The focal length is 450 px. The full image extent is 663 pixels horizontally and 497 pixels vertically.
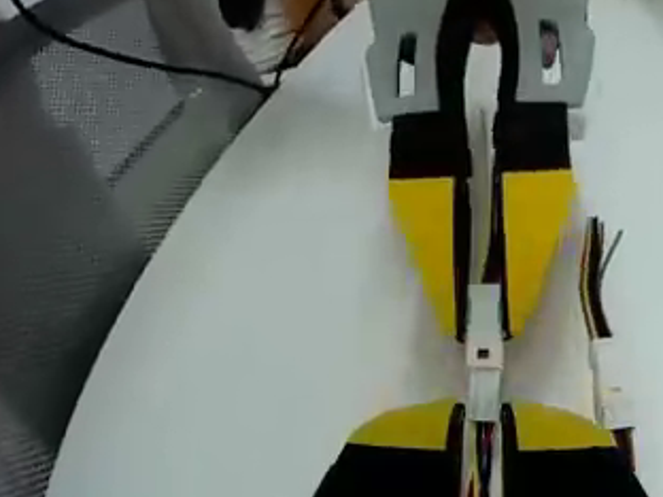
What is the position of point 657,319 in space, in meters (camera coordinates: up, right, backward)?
(-0.030, 0.118, -0.133)

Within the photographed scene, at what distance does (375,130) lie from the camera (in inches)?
11.03

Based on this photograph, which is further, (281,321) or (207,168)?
(207,168)

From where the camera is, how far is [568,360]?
13.9 centimetres

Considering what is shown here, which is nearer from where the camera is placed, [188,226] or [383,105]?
[383,105]

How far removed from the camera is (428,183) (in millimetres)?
128

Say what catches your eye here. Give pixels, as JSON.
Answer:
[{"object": "spare cable", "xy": [600, 328]}]

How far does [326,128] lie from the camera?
300 millimetres

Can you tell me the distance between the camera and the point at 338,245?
217mm

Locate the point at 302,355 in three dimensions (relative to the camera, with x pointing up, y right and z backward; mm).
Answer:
(-43, -13, -179)

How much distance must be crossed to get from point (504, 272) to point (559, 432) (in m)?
0.049

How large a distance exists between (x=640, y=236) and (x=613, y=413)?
88mm

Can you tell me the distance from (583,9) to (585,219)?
0.323 feet

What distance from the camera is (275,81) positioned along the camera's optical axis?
0.387m

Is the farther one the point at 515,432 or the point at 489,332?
the point at 489,332

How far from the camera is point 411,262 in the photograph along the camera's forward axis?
195 millimetres

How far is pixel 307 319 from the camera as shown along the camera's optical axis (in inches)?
7.51

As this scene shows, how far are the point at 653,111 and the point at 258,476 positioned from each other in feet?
0.948
